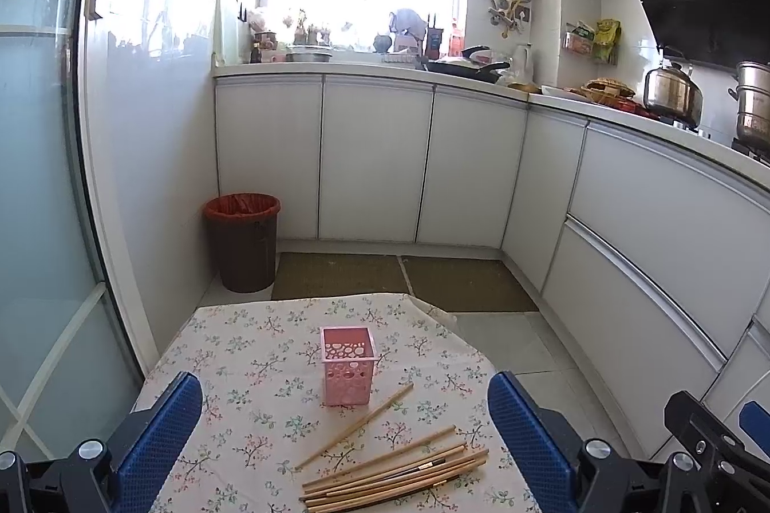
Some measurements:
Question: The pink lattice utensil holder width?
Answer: That'd be about 7.3 centimetres.

